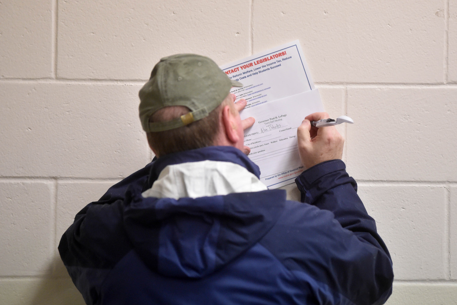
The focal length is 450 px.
The distance separating the jacket hood at <198, 222> and the painted cinder block at <72, 207> is roughly 45.0 centimetres.
Measured from the camera, the jacket collar is 71.3 centimetres away.
The estimated depth of the printed form at <274, 108> from the camera is 97.9 centimetres.
The camera sees the painted cinder block at <72, 207> at a depth of 102.0 centimetres.
The camera depth at the olive green baseball cap is 72.9 centimetres.
The distance between the lens and the white pen is 91.1 centimetres.
The image puts the spot at pixel <306, 82> at a depth of 98.4 centimetres.
